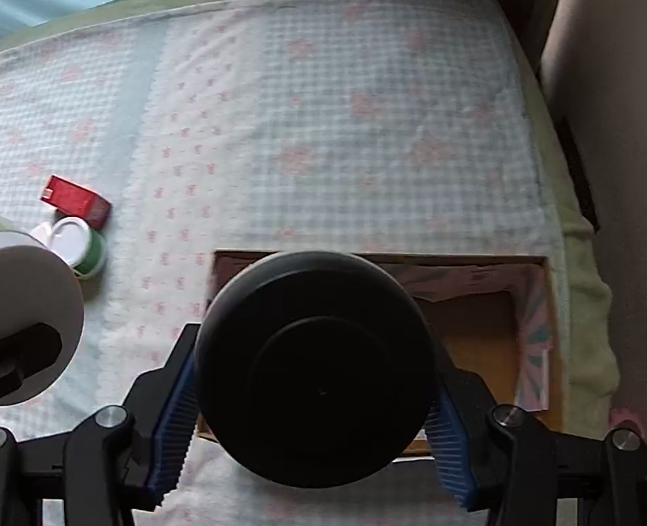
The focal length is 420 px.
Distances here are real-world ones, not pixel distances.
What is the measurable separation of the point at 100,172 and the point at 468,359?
1.779ft

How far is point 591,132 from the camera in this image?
64.0 cm

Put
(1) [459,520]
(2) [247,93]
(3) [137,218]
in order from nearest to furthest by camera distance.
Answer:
(1) [459,520] < (3) [137,218] < (2) [247,93]

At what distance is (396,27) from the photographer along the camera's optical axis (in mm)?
579

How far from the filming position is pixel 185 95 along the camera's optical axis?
57.0 centimetres

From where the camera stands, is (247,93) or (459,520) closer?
(459,520)

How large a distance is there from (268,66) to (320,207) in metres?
0.248

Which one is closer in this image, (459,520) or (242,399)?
(242,399)

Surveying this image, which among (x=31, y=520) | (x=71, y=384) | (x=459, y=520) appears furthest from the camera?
(x=71, y=384)

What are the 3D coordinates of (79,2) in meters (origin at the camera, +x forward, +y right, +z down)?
(0.848, -0.668, -0.701)

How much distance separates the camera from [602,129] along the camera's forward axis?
599 millimetres

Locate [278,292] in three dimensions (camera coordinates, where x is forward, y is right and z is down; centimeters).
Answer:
(8.3, -0.9, 0.6)

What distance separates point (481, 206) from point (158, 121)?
1.510 ft

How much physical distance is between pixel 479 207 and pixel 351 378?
44.5 centimetres

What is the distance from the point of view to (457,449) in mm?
75

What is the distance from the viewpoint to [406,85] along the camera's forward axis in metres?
0.543

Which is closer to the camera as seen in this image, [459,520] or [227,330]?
[227,330]

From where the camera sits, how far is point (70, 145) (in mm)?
561

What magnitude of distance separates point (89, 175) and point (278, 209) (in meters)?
0.297

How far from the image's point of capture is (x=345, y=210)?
49.4 cm

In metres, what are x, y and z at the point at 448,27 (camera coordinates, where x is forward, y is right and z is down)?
(0.574, 0.203, -0.369)

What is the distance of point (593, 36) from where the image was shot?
56.1cm

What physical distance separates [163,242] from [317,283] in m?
0.463
